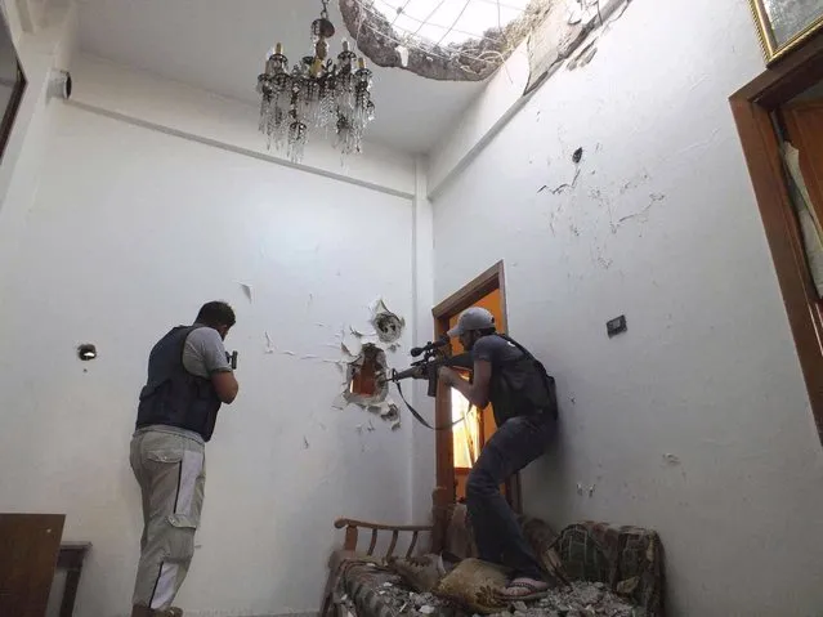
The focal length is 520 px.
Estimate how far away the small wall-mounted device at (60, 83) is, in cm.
316.2
